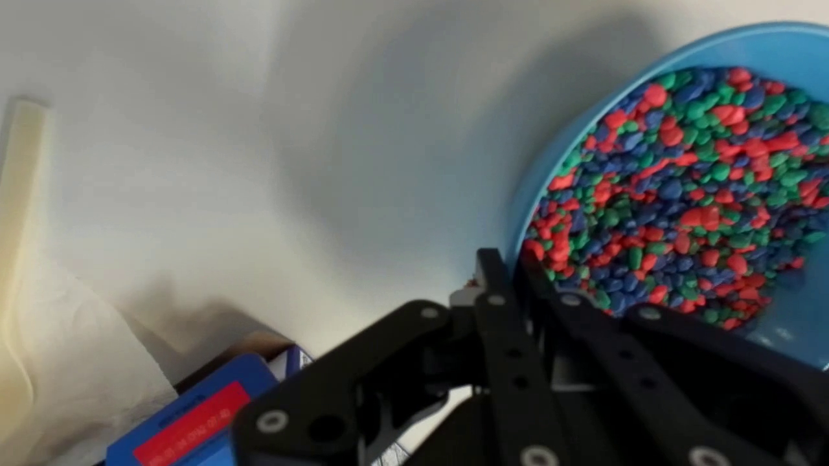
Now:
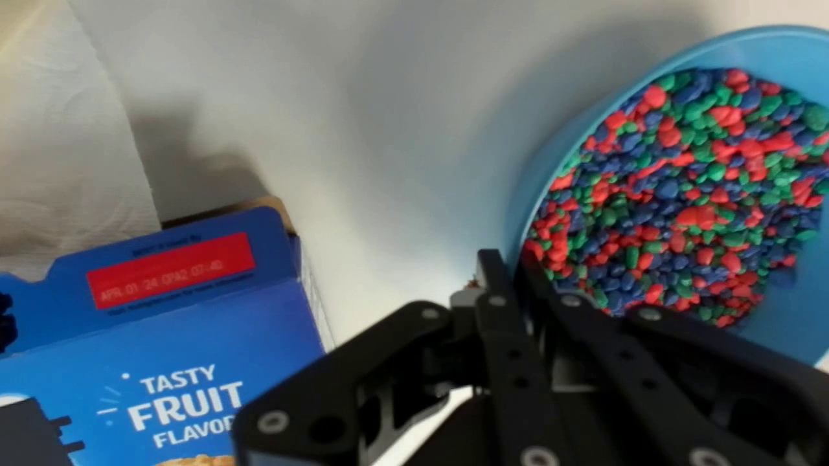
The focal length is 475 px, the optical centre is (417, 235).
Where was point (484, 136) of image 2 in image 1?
[420, 202]
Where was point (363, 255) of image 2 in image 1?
hidden
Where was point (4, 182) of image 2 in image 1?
[57, 394]
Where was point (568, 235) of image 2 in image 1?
moved
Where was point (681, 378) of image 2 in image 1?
on the gripper
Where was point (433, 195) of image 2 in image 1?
[398, 267]
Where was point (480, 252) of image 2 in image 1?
on the gripper
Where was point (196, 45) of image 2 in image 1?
[144, 240]
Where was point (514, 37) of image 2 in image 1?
[408, 110]
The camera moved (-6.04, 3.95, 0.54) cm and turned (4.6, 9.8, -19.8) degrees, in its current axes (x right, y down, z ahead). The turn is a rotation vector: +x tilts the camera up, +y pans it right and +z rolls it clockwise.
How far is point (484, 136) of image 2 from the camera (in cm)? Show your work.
Match in image 1: (420, 202)
Lens distortion: small
Without the rotation = (420, 202) rotated by (-4.6, -9.8, 19.8) degrees = (344, 228)
Shift in x = 344 - 484 = -140 px
Pixels from centre = 344 - 417 = -73 px
Depth = (focal length * move right - pixels from centre * move ahead) / shift = (475 * (-6.04) - (-73) * 0.54) / (-140) = (-2869 - (-39.42)) / (-140) = -2829.58 / (-140) = 20.2 cm
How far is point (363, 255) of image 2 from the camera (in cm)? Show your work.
Match in image 1: hidden, so can't triangulate
Depth ~ 21.3 cm
